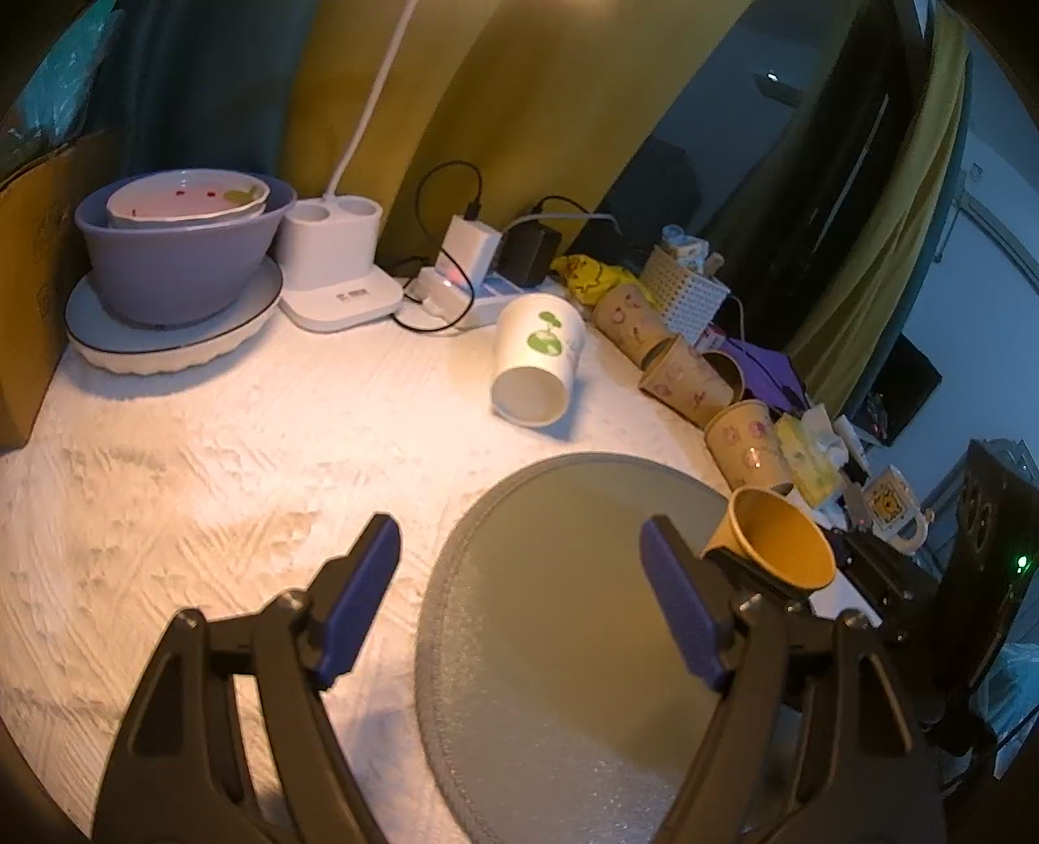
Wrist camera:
Operator: Is the cup located at (539, 344) small enough across to fit a 10 centimeters opening?
Options: Yes | No
Robot: Yes
Operator: How much distance separates the camera from the cup located at (539, 344)?
Options: 37 centimeters | 26 centimeters | 53 centimeters | 75 centimeters
Robot: 26 centimeters
